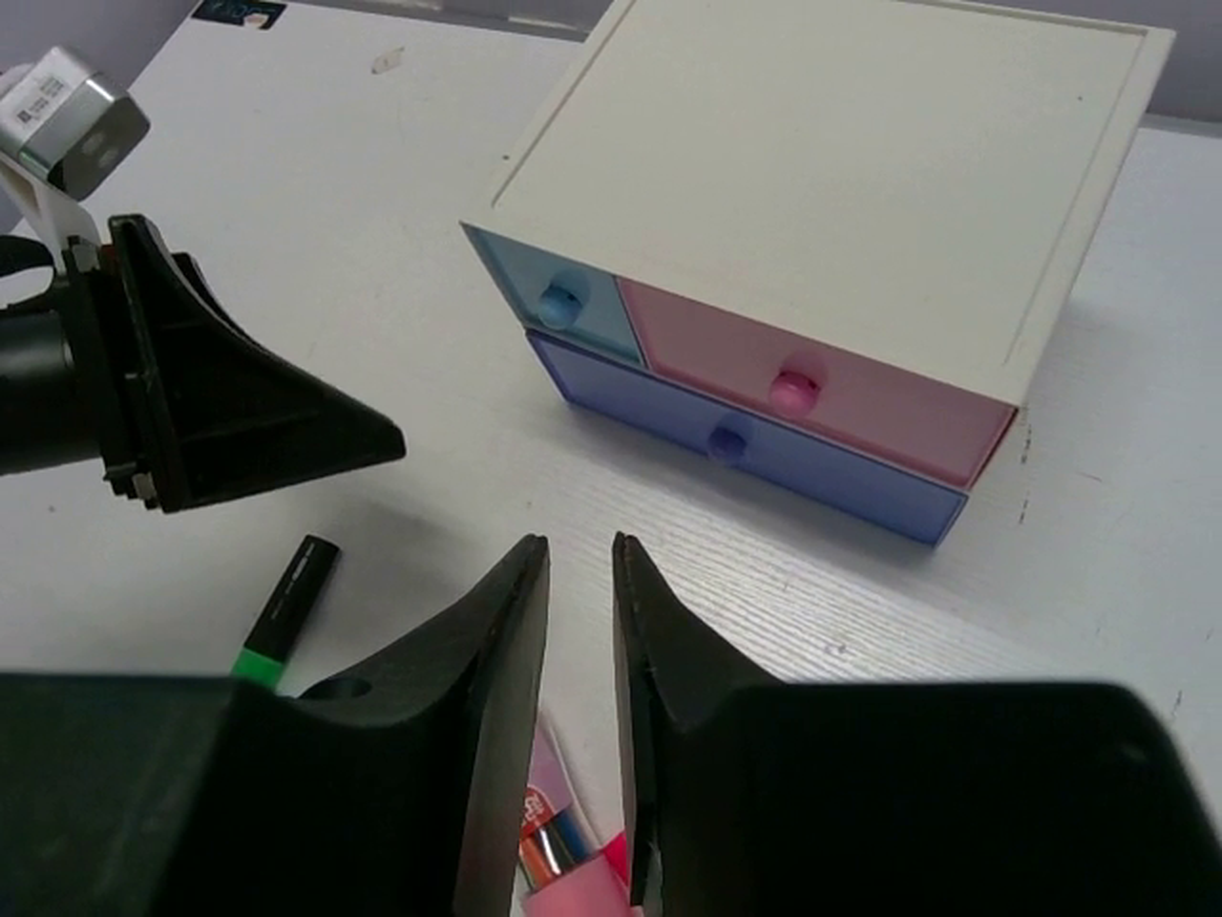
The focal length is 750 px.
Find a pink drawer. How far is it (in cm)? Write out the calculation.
Position in the image: (940, 430)
Endpoints: (635, 330), (992, 449)
Size in pixels = √((992 - 635)² + (449 - 330)²) = 376 px
True size ≈ 14.7 cm
Depth = focal length × true size / size in pixels = 750 × 14.7 / 376 = 29.3 cm
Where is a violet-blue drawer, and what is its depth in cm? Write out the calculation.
Position in the image: (825, 472)
Endpoints: (545, 364), (951, 521)
Size in pixels = √((951 - 545)² + (521 - 364)²) = 435 px
True size ≈ 22.0 cm
Depth = focal length × true size / size in pixels = 750 × 22.0 / 435 = 37.9 cm
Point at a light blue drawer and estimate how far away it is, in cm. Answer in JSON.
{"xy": [566, 297], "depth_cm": 32.8}
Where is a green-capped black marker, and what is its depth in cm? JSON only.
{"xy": [264, 654], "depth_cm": 42.2}
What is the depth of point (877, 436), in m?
0.302
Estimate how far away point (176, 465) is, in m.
0.254
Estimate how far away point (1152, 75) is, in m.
0.267
